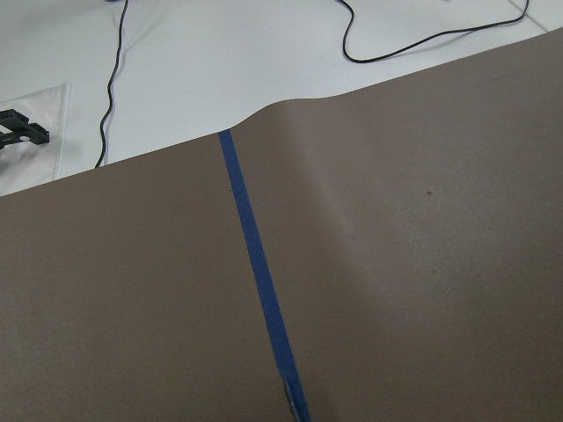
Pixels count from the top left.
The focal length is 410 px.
<question>how far away is the spot at x=199, y=276 from the camera in this shot
[inches] Just the number.</question>
<answer>10.4</answer>
<question>Guess how far the spot at x=244, y=93 is from the lens. [inches] Just the number.</question>
<answer>20.7</answer>
<question>Does the spot at x=495, y=388 lie farther from the camera than the spot at x=455, y=231? Reply YES or NO.</question>
<answer>NO</answer>
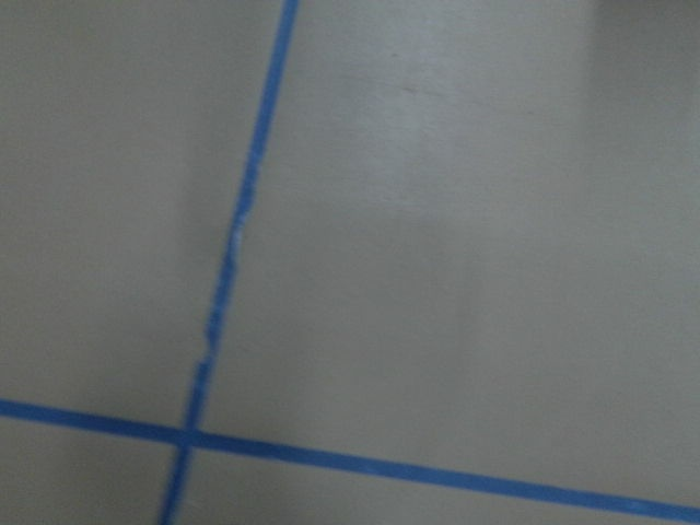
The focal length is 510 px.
<question>how far away is the spot at x=675, y=415 from the camera in this shot
[inches] Just the number.</question>
<answer>12.8</answer>
<question>Guess how far the spot at x=41, y=164 is from the lens. [inches] Just the number.</question>
<answer>12.6</answer>
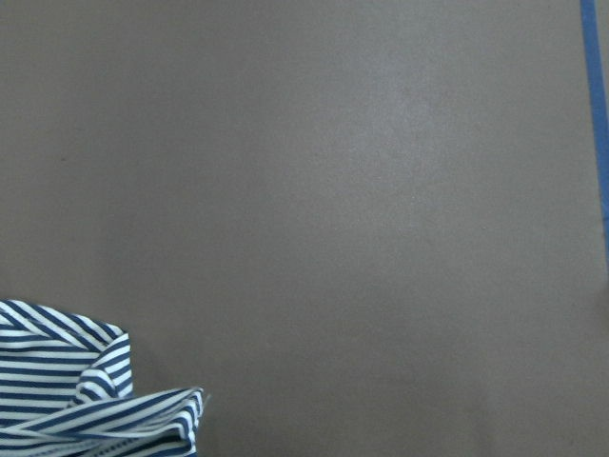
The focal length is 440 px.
<question>how far away is the spot at x=157, y=200 from the camera in this shot
[inches] Just the number.</question>
<answer>10.1</answer>
<question>Guess how far the spot at x=9, y=262 is from the lens. [inches] Just the number.</question>
<answer>9.7</answer>
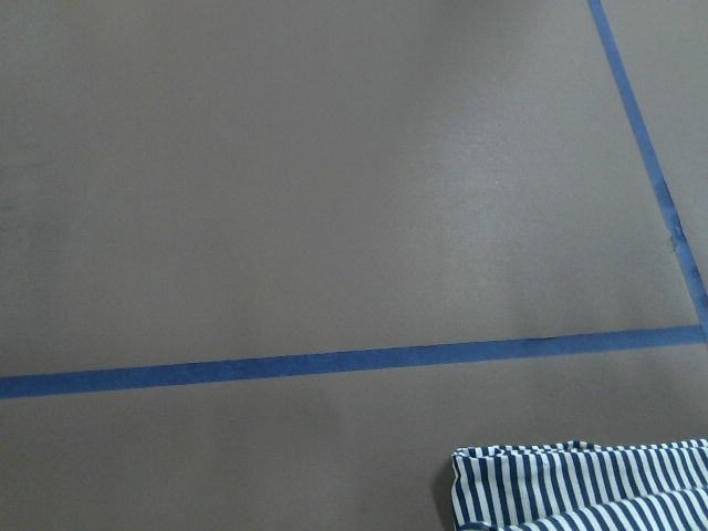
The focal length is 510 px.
<question>how far away is the spot at x=545, y=28 from the camera in this shot
[inches] Just the number.</question>
<answer>13.6</answer>
<question>Guess how far the spot at x=397, y=391 is from the lens. [inches] Just the number.</question>
<answer>9.9</answer>
